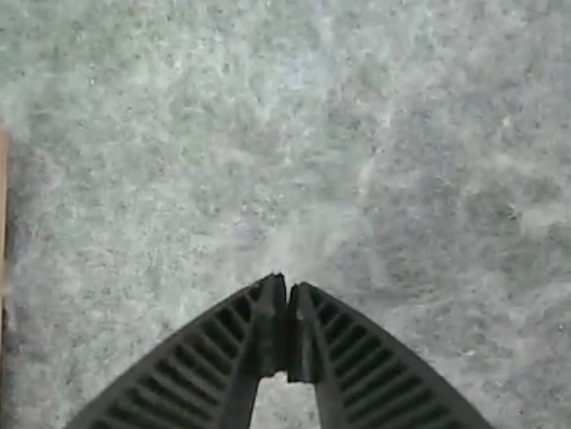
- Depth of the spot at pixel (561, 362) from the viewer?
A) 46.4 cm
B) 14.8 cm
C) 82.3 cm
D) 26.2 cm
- B)
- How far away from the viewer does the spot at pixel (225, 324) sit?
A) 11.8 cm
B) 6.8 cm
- A)
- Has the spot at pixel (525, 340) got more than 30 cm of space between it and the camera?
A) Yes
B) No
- B)
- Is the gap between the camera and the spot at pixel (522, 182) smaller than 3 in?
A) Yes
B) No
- B)
